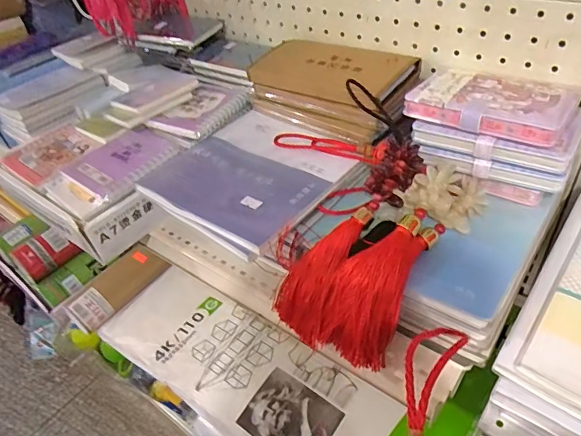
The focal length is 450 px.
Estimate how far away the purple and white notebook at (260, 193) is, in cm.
49.4
